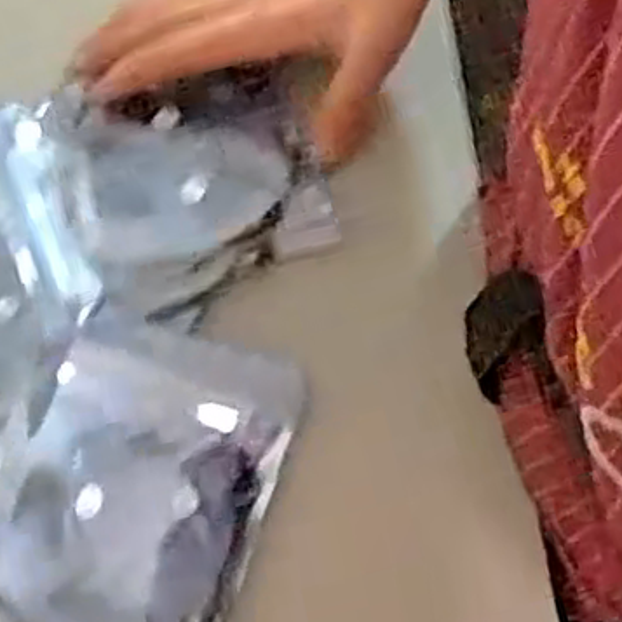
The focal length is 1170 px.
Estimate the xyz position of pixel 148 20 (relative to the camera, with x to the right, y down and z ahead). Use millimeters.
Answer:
(-76, -137, 551)

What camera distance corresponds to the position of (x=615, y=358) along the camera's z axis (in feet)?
1.057

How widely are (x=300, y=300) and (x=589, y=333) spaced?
0.220 metres

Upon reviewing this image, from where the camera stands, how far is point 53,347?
509mm

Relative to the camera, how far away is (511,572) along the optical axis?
523mm

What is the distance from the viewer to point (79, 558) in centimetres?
48.3

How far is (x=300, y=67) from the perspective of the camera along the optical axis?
1.779 feet

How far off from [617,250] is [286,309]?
246mm

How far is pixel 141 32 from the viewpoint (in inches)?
21.63

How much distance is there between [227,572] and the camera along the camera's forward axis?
0.495 meters

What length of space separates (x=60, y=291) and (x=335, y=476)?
0.148 meters

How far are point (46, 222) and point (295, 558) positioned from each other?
0.189 meters

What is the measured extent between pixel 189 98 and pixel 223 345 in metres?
0.122

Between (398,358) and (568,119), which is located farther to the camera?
(398,358)

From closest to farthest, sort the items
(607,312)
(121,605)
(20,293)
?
(607,312) → (121,605) → (20,293)

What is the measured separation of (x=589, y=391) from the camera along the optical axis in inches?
13.42

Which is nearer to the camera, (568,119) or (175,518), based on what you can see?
(568,119)

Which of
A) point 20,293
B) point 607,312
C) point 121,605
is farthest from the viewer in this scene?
point 20,293

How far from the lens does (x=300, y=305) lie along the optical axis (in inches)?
20.85

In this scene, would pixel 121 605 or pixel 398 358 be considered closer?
pixel 121 605

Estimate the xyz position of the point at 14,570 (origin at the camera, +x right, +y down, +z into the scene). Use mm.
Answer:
(-122, 107, 480)

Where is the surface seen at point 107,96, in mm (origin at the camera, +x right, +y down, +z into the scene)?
(-96, -101, 552)

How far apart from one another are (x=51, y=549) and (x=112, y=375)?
78mm
